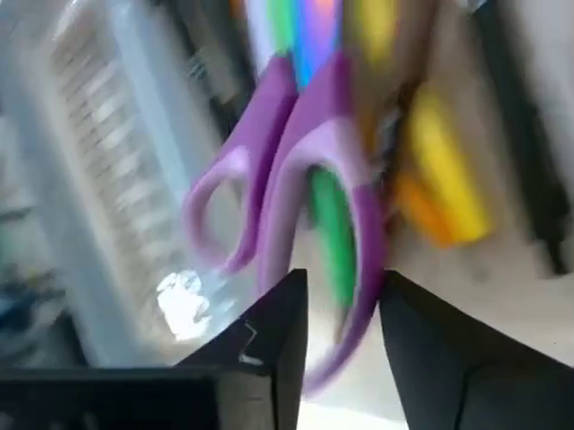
**Question:** Length of the straight line joining point (545, 171) and point (545, 124)? (in millimeters) A rough figure will do. Tell me briefly.
**Answer:** Roughly 13 mm in a straight line.

**Question:** Which has the larger depth value, point (264, 355) or point (476, 287)? Tell me briefly.
**Answer:** Looks like point (476, 287).

**Question:** Who is nearer to the camera, point (5, 90) or point (545, 171)? Tell me briefly.
**Answer:** Looks like point (545, 171).

**Question:** I'd like the distance from the camera to point (495, 237). (in millimeters) A rough figure will do. Tell me briefly.
**Answer:** 116 mm.

**Question:** Depth reading at point (251, 123)? (in millimeters) A rough figure will do. Tell me briefly.
**Answer:** The camera is 118 mm from point (251, 123).

**Question:** Find the distance between point (545, 124) and the camera. (in millimeters) A rough figure will do. Tell me briefly.
**Answer:** Roughly 100 mm from the viewpoint.

